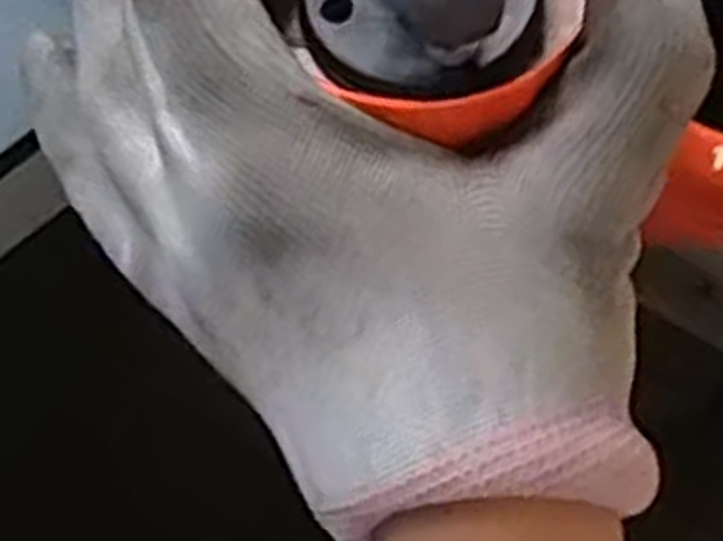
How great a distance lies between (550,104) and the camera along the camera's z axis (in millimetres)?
206

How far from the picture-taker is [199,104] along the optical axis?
20.1 centimetres

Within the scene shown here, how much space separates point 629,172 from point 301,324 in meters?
0.059

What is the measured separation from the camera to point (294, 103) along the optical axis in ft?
0.650

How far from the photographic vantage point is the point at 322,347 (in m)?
0.205

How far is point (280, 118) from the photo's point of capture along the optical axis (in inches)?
7.80

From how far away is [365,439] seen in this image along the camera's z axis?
20.4 centimetres

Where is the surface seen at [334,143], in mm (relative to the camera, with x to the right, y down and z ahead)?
(-4, -21, 200)

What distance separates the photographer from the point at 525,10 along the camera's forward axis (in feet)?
0.744

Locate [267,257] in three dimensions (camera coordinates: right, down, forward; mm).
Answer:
(-15, -2, 202)

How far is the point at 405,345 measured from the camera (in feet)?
0.659

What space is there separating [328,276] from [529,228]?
34 mm

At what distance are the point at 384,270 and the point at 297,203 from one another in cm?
1.8

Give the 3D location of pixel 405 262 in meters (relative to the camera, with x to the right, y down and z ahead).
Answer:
(0.007, -0.001, 0.201)

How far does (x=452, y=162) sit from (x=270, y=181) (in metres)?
0.031

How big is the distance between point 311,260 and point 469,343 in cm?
2.9

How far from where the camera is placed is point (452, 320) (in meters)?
0.202

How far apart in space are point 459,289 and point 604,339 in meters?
0.029
